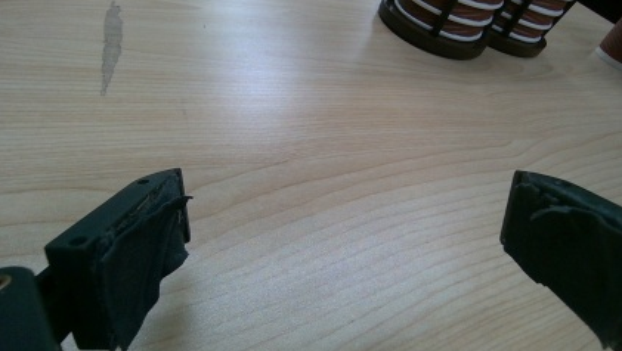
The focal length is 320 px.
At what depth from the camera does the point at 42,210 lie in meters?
0.114

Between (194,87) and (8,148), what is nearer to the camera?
(8,148)

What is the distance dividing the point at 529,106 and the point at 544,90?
4.9 centimetres

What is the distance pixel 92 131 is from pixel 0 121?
3.3 cm

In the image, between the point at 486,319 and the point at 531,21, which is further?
the point at 531,21

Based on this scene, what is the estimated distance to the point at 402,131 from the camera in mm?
196

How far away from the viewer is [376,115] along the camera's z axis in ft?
0.654

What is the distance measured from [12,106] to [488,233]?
226 mm

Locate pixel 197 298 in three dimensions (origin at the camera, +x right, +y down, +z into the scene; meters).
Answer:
(-0.039, 0.042, 0.108)

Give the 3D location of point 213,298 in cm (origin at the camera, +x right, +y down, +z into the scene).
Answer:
(-3.3, 4.2, 11.0)

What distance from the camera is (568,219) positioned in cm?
6.9

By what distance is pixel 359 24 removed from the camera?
279mm

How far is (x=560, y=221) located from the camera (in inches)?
2.76

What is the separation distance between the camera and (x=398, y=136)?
0.192m

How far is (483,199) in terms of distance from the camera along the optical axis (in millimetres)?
175

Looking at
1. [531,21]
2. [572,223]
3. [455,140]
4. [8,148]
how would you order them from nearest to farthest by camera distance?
[572,223], [8,148], [455,140], [531,21]

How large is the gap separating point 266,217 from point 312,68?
0.400 feet

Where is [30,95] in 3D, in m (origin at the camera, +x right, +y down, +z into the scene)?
(-0.127, -0.036, 0.144)

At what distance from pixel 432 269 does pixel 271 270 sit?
7.0cm

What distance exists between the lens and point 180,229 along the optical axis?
3.44 inches

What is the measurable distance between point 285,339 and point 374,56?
21.2 centimetres

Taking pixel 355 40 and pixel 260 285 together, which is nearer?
pixel 260 285

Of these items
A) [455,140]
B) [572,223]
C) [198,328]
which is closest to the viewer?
[572,223]
